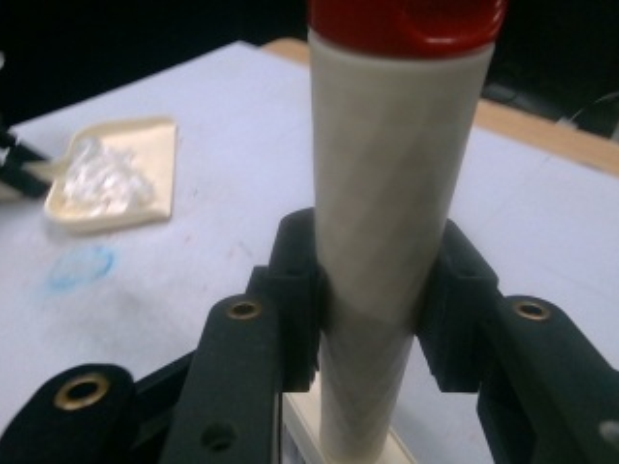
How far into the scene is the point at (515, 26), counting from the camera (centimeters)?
181.5 centimeters

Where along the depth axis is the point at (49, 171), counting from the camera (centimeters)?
42.6 centimeters

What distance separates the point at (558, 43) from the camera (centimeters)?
163.2 centimeters

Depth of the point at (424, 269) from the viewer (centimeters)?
7.9 centimeters

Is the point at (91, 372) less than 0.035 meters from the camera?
no

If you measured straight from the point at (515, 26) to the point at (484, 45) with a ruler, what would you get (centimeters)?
216.8 centimeters

